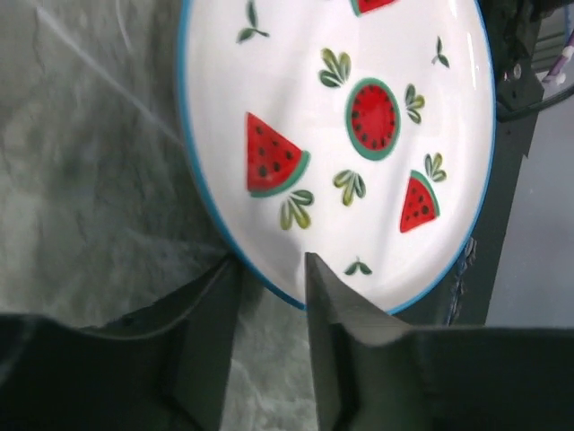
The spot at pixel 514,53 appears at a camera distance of 25.8cm.
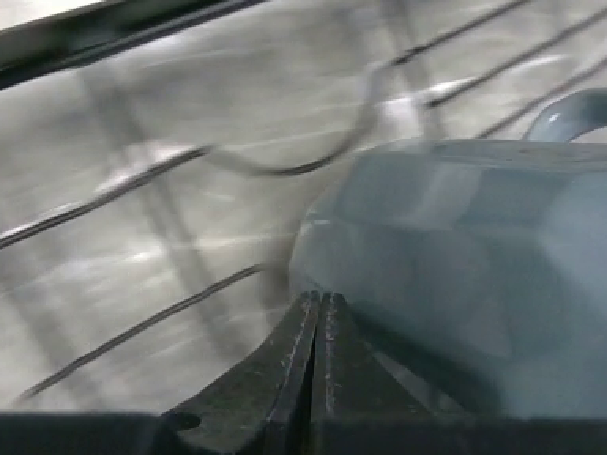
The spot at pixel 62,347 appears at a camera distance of 17.3cm.
